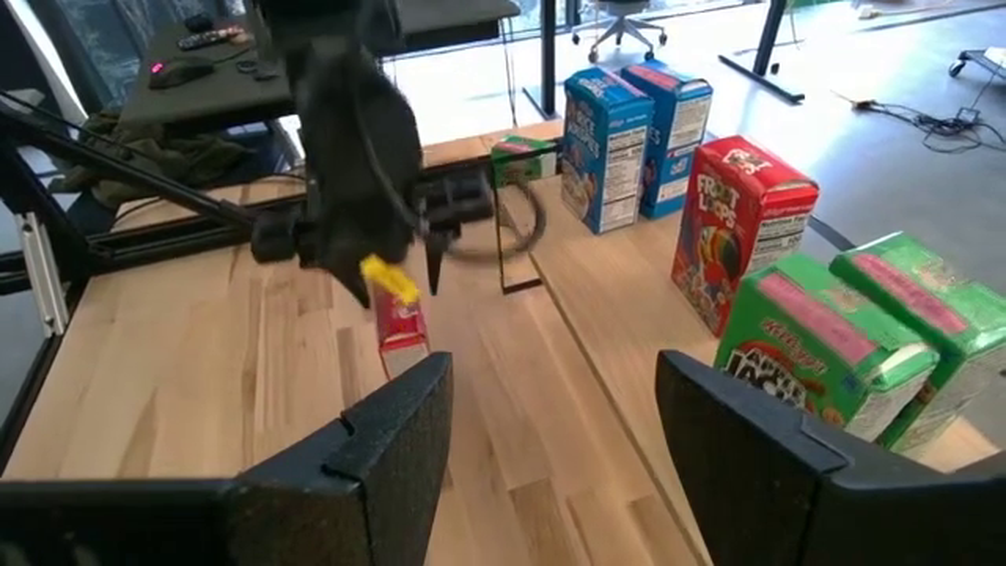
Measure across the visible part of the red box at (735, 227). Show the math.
True size ≈ 12.5 cm
Opposite edges: (702, 317), (765, 151)
Size in pixels = √((765 - 702)² + (317 - 151)²) = 178 px
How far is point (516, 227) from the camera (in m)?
0.486
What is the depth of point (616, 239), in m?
0.461
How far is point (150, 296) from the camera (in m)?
0.658
